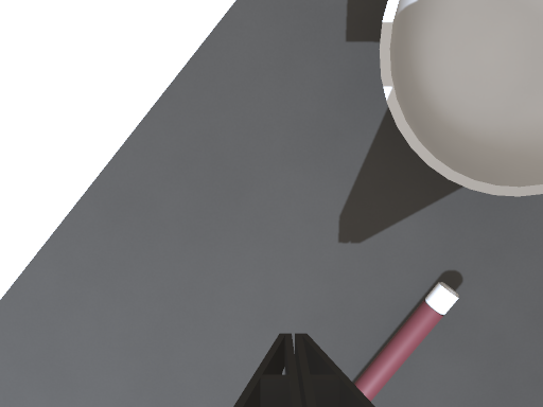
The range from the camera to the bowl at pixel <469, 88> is 14.0 cm.
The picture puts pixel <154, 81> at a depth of 14.5 cm.
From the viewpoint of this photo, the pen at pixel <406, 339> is 15.4 cm away.
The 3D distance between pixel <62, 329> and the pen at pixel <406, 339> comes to 13.1 cm.
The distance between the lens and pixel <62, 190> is 15.2 cm.
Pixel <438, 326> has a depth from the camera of 16.2 cm.
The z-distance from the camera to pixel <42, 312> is 15.9 cm.
